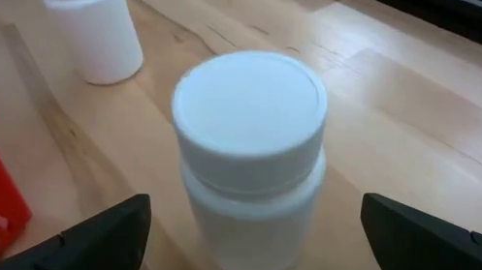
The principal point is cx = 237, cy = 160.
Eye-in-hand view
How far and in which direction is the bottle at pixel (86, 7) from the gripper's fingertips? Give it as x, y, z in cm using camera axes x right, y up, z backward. (-8.4, 9.3, -4.6)
